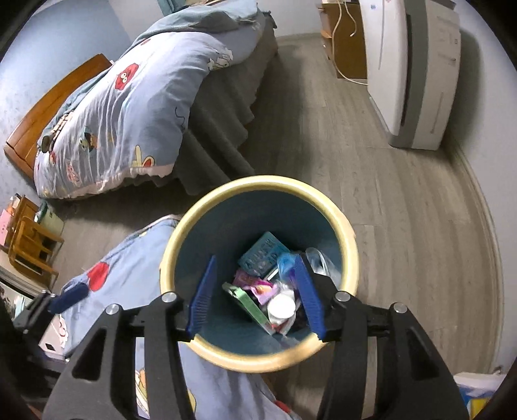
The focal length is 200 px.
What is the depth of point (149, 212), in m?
0.740
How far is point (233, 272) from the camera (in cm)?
41.8
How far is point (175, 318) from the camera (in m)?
0.067
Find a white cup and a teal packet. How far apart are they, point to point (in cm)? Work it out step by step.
White cup: pixel (281, 305), depth ≈ 33.0 cm
Teal packet: pixel (263, 254), depth ≈ 40.2 cm
Difference across the image ≈ 8.9 cm
Depth difference = 40.2 - 33.0 = 7.2 cm
Straight-line distance = √(difference across the image² + depth difference²) = √(8.9² + 7.2²) = 11.4 cm
